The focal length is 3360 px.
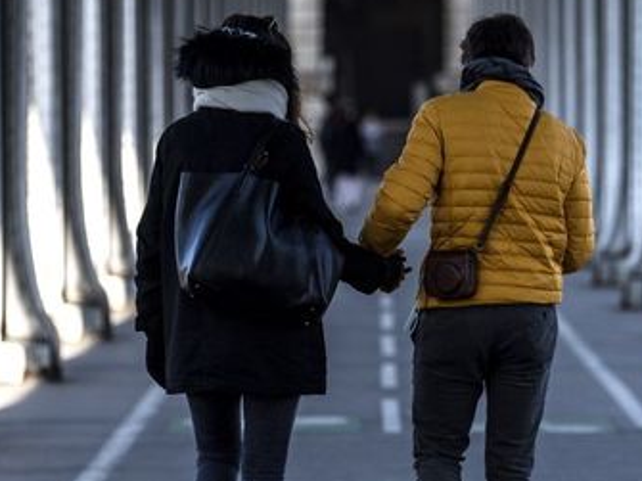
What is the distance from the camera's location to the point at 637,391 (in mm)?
21287

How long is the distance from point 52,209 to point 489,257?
17.4m

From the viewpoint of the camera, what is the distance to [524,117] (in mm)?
9829

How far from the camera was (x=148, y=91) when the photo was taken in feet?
126

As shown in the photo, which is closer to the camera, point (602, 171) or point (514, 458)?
point (514, 458)

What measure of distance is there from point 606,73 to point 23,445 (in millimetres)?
27146

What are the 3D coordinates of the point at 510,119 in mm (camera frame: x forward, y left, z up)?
(9814, -554, 352)

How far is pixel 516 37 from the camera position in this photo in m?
9.96

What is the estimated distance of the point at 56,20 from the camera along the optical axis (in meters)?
27.2

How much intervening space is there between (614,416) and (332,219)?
9741 millimetres

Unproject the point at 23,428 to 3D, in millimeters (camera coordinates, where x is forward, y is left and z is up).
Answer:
(18246, 1608, -1017)

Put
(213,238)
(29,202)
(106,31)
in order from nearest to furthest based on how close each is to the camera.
(213,238), (29,202), (106,31)

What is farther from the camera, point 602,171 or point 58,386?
point 602,171

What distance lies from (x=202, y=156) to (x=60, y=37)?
1769 cm

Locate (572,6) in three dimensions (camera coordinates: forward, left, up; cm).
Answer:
(5202, -388, 362)

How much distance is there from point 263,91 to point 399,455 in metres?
7.10

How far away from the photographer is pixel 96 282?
2754cm

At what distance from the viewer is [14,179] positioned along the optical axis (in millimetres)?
22140

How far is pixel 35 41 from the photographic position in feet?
89.4

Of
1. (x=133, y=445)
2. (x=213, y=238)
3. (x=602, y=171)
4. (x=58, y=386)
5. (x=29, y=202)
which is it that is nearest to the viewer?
(x=213, y=238)

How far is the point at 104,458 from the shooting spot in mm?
16407

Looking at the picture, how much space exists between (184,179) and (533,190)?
1.03m

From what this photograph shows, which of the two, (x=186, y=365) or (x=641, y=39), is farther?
(x=641, y=39)
